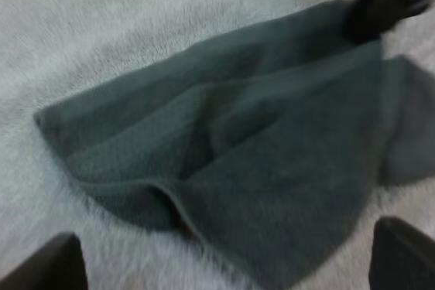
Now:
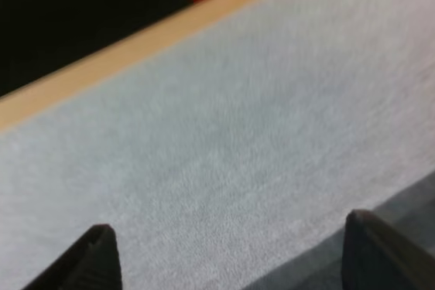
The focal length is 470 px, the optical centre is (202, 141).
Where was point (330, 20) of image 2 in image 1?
out of view
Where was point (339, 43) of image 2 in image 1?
out of view
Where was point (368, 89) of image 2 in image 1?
out of view
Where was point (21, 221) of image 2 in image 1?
out of view
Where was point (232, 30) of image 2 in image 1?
out of view
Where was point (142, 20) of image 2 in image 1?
out of view
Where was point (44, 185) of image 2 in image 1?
out of view
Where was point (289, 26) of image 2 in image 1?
out of view
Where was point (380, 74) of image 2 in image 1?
out of view
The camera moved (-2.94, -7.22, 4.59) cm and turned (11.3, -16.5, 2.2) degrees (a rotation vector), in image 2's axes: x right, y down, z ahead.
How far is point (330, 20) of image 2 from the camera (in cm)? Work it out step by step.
Match in image 1: out of view, so can't triangulate
Depth by eye ≈ 40.8 cm
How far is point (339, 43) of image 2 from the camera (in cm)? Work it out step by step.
Match in image 1: out of view, so can't triangulate
Depth by eye ≈ 39.6 cm
